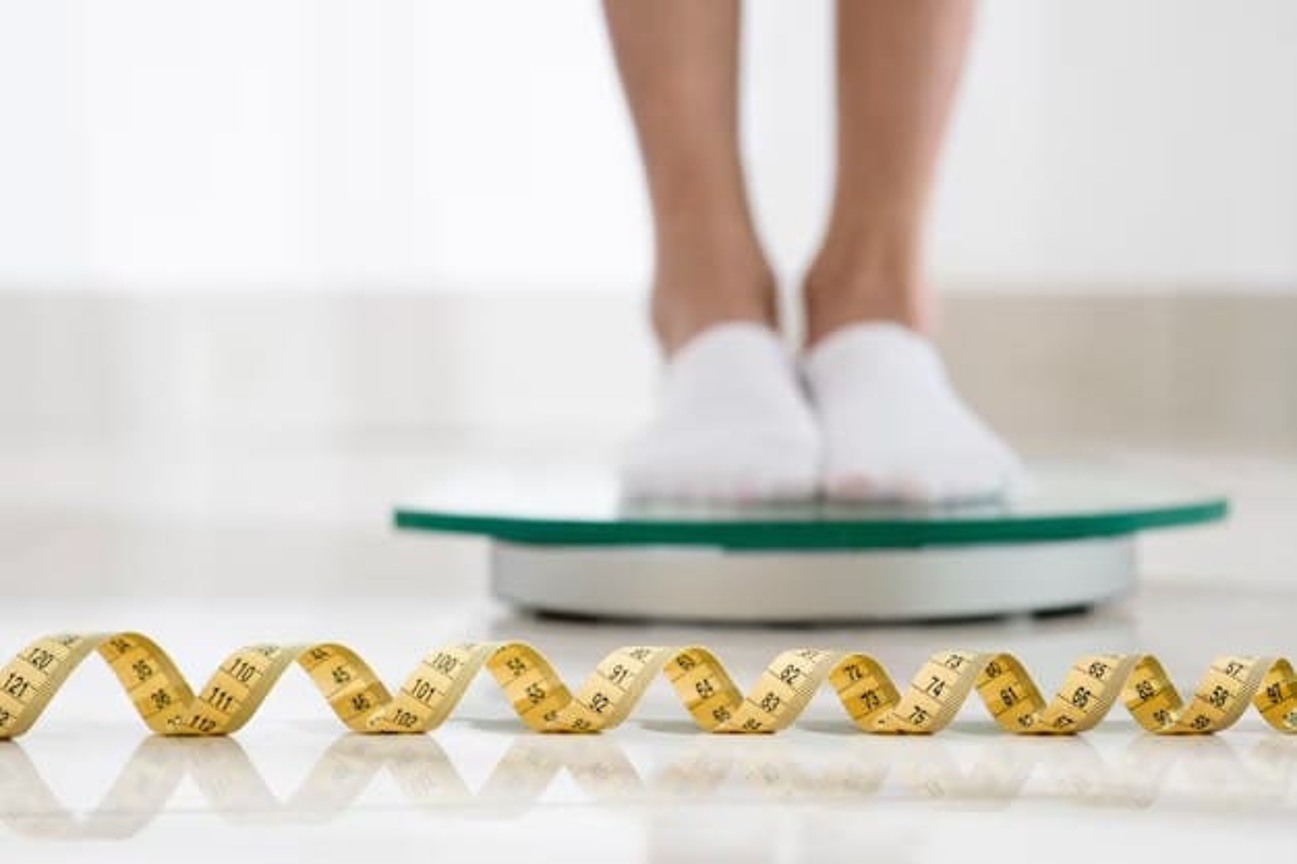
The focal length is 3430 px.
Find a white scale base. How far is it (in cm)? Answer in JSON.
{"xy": [815, 579], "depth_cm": 133.3}
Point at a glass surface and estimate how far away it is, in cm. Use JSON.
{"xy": [800, 521], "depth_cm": 132.1}
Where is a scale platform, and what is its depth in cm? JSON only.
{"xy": [806, 545], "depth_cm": 132.5}
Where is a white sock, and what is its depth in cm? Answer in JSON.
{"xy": [900, 421], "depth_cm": 139.5}
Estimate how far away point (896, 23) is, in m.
1.46
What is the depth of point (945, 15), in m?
1.46
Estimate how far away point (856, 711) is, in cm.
112.7
